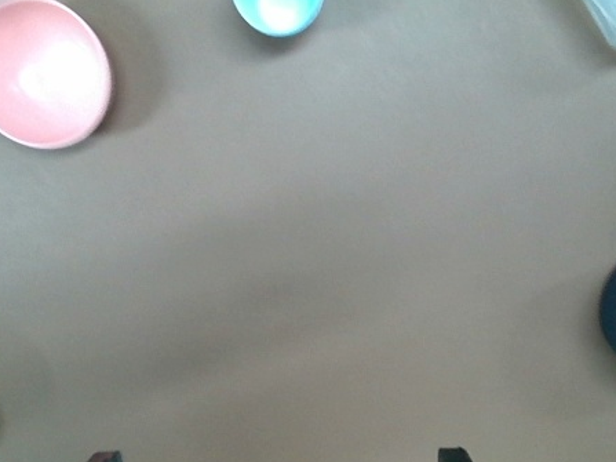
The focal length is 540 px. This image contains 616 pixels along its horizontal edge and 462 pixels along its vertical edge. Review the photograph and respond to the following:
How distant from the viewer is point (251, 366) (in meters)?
0.616

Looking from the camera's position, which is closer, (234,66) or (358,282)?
(234,66)

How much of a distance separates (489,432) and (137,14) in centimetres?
60.4

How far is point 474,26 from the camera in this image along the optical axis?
0.529 meters

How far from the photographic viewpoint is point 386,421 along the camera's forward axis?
2.046 feet

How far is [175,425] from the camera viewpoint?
25.08 inches

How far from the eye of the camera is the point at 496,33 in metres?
0.529

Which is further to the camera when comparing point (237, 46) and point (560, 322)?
point (560, 322)

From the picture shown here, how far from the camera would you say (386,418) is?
623 mm

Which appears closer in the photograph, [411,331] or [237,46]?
[237,46]

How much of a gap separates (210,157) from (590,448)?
1.847ft

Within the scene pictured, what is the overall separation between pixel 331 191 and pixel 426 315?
0.577 ft

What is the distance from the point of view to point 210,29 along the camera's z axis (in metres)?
0.542

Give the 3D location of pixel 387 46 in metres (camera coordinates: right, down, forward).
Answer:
(0.079, -0.183, 0.537)

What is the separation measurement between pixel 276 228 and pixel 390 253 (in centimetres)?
12.7

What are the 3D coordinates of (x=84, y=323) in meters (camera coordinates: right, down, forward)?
(-0.258, 0.107, 0.614)

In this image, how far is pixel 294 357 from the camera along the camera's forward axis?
61.1 centimetres

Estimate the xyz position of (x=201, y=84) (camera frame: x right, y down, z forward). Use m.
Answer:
(-0.108, -0.148, 0.553)

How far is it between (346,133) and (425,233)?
0.136 m

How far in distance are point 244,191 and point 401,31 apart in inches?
8.88

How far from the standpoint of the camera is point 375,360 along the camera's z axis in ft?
1.992
